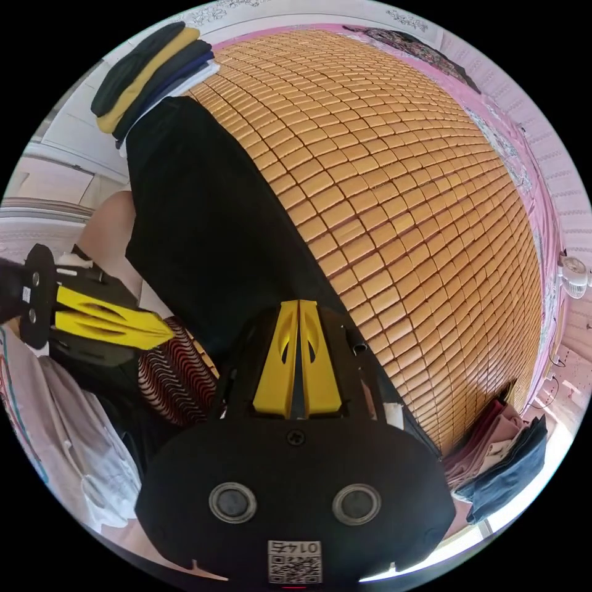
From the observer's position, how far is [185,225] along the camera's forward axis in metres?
0.179

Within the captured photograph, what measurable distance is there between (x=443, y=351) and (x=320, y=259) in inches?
9.29

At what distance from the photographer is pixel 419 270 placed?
191 millimetres

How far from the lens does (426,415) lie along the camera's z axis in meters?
0.212

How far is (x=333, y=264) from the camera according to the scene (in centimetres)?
19.2

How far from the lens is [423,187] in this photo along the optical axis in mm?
174

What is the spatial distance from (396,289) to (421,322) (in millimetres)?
63

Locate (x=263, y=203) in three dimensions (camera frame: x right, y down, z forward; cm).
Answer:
(-3.9, -11.1, 17.6)

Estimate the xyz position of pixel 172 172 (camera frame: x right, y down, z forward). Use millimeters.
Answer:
(-179, -183, 166)

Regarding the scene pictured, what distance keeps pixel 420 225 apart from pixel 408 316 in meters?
0.124

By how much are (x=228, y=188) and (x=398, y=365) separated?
0.319 m

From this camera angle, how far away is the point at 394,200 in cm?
17.9

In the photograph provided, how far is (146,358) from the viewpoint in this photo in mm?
284

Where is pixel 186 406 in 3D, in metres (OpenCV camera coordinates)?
(-0.257, 0.244, 0.306)

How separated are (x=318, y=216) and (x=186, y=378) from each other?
453mm

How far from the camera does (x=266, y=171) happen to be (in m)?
0.177

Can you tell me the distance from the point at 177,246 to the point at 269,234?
123 mm

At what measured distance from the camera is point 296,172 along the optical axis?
17.6cm
